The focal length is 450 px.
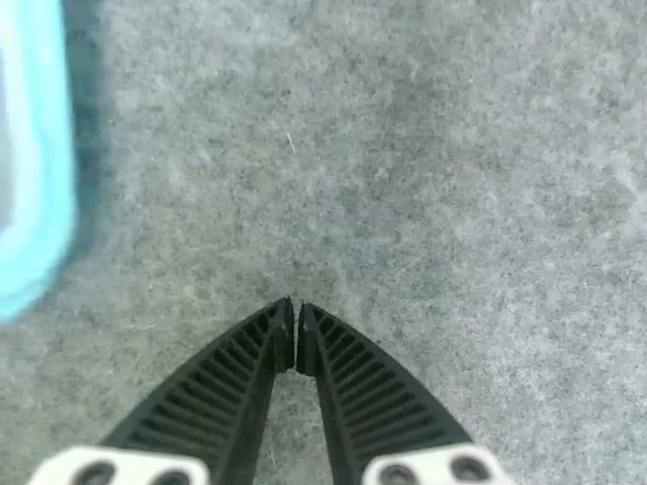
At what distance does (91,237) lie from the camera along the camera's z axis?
0.120m

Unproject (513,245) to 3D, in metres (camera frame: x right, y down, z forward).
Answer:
(0.057, 0.001, 0.146)

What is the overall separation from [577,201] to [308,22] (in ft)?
0.338

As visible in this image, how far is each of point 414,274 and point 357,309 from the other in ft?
0.069

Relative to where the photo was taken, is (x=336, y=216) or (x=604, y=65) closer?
(x=336, y=216)

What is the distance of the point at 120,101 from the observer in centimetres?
12.2

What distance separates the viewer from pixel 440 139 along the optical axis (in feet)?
0.465

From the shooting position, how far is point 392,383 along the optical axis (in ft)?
0.310

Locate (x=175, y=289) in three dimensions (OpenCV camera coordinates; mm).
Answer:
(-43, 13, 123)

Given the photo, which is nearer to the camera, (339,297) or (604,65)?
(339,297)

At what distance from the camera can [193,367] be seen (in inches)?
3.81

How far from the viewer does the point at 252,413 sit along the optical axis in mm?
93

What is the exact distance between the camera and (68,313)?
0.387 feet

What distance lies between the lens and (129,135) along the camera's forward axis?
0.122m

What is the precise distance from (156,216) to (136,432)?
0.199 ft

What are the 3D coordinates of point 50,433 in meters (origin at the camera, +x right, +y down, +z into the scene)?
(-0.072, 0.049, 0.116)

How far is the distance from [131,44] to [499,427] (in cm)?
15.5

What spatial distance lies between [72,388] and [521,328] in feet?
0.427

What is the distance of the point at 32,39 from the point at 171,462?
112 millimetres

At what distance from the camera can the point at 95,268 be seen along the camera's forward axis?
0.120 m
